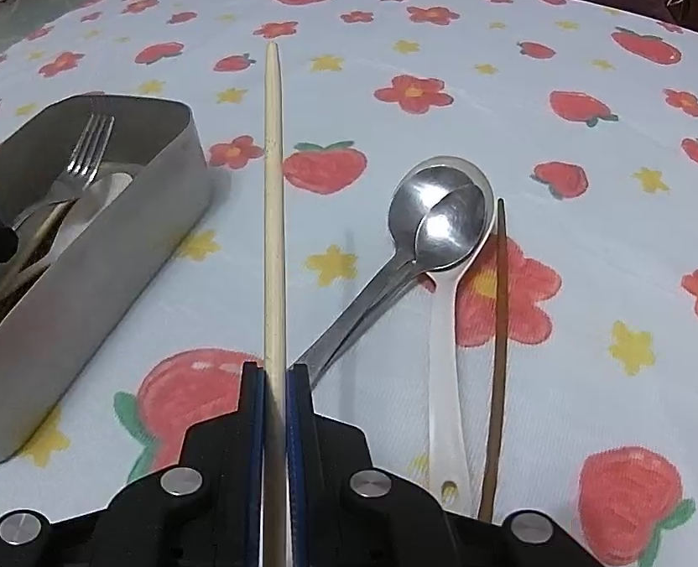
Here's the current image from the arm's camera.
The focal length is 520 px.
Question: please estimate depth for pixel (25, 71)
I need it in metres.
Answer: 0.466 metres

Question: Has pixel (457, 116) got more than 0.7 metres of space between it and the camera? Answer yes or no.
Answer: no

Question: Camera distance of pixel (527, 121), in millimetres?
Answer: 328 millimetres

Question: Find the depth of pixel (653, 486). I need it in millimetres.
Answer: 167 millimetres

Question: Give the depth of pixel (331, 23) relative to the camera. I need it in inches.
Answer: 18.1 inches

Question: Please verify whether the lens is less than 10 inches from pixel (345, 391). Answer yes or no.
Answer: yes

